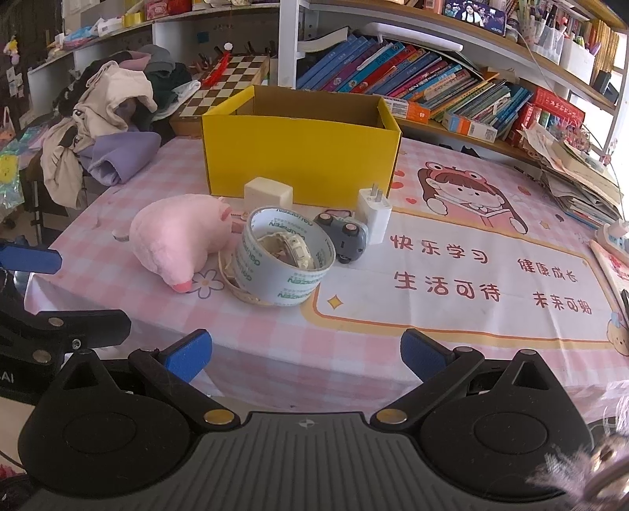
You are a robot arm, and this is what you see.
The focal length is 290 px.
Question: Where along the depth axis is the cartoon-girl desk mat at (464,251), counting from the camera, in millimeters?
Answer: 337

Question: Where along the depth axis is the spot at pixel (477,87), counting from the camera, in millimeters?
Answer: 559

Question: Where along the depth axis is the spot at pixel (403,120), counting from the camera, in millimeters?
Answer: 627

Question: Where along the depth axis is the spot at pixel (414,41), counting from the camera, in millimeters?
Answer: 500

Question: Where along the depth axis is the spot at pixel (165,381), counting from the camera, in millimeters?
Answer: 68

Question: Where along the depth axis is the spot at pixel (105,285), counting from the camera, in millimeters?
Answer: 265

